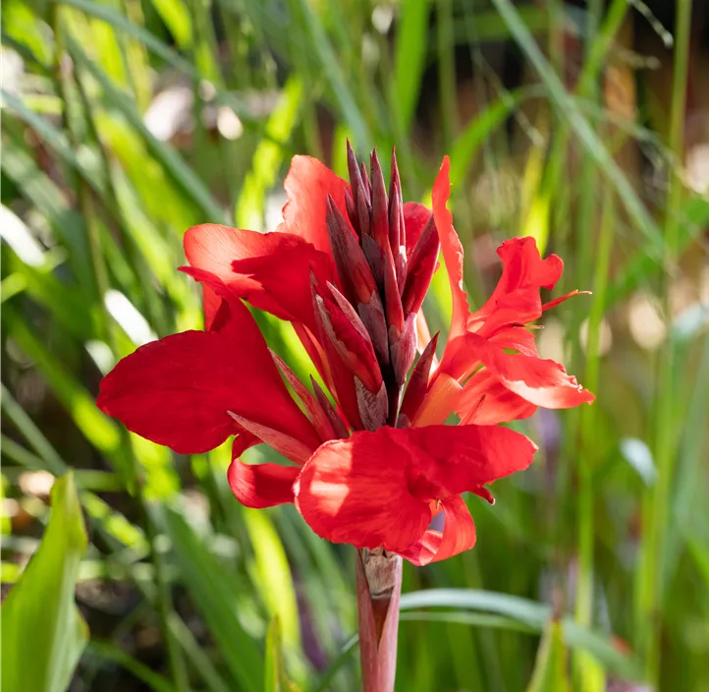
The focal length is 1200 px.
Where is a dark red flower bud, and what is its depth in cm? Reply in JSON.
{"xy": [349, 257], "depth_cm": 35.1}
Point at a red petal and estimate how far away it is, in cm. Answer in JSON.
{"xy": [203, 388], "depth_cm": 35.8}
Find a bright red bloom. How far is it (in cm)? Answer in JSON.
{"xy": [357, 362], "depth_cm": 35.0}
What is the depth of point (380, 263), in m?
0.357
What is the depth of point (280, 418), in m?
0.370
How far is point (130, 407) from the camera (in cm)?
35.1
